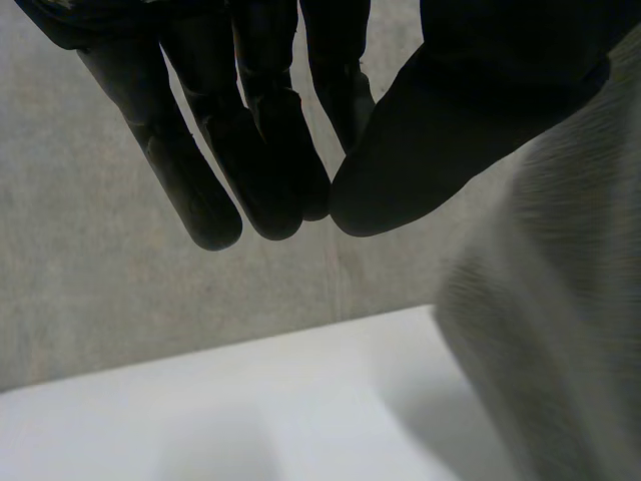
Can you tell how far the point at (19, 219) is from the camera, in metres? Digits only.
0.547
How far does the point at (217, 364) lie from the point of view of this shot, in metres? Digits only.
0.595
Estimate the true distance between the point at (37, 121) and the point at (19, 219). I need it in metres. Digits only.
0.139
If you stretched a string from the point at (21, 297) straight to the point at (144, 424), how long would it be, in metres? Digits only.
0.282
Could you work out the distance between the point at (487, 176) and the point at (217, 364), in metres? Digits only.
0.562
